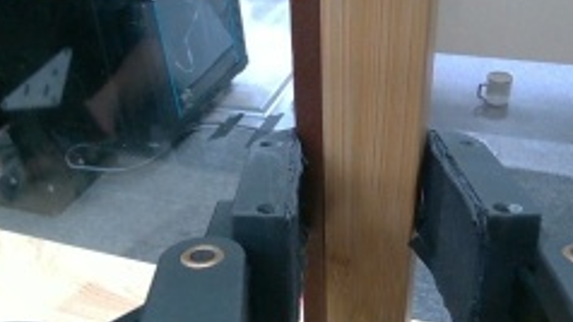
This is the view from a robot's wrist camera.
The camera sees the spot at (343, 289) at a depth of 4 in.
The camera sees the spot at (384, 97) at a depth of 3 in.
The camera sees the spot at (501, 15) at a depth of 52 in.
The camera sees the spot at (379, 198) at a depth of 4 in.
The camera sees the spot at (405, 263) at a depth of 4 in.
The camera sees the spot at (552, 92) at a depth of 73 in.
